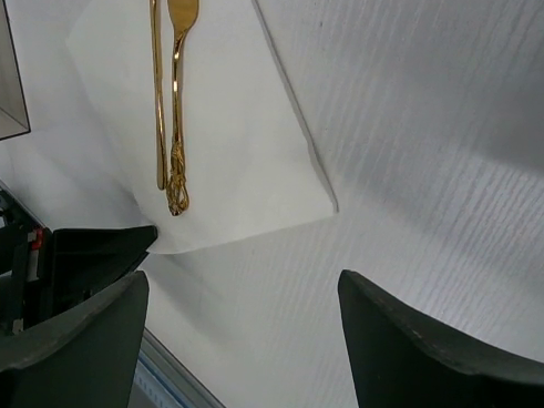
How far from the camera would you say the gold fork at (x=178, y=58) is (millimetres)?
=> ~276 mm
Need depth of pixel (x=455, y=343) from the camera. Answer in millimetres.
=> ~86 mm
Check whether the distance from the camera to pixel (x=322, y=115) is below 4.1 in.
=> no
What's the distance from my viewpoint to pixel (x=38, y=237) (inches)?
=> ~12.7 in
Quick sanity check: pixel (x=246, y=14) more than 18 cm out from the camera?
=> yes
